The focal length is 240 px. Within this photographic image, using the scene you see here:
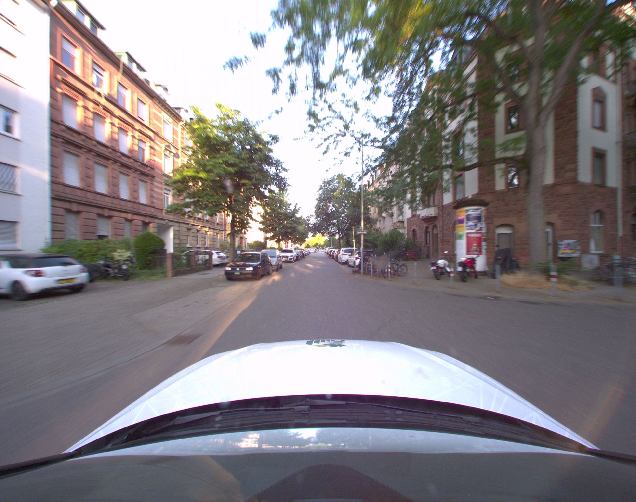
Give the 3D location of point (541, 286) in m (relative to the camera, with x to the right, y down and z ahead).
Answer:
(8.45, 1.39, 9.17)

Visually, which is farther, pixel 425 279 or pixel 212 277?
pixel 212 277

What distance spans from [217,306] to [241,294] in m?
1.76

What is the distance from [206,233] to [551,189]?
34598 mm

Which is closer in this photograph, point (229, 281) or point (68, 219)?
point (229, 281)

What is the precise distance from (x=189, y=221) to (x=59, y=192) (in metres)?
13.5

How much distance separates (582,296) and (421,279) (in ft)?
17.5

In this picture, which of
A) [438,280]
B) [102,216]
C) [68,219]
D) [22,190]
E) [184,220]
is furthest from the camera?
[184,220]

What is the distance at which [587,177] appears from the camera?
1511cm

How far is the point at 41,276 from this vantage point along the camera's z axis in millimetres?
7676

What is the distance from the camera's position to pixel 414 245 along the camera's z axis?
27.2 metres

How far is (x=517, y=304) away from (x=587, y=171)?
15523mm

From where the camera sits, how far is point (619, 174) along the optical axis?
642 inches

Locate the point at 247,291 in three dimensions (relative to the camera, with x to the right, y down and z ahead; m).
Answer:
(-2.90, 1.60, 9.21)

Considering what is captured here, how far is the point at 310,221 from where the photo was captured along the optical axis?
4186cm

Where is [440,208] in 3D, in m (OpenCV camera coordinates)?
(11.41, -3.91, 22.98)

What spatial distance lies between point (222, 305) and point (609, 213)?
24.6m

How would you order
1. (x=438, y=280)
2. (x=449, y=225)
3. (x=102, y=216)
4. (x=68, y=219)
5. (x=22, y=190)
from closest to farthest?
(x=438, y=280) → (x=22, y=190) → (x=68, y=219) → (x=102, y=216) → (x=449, y=225)

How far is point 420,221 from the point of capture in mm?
27800

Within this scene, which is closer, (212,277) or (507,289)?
(507,289)

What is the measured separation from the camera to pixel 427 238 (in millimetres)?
26472

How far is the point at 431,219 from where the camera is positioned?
24.1m

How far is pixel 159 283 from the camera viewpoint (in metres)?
11.1
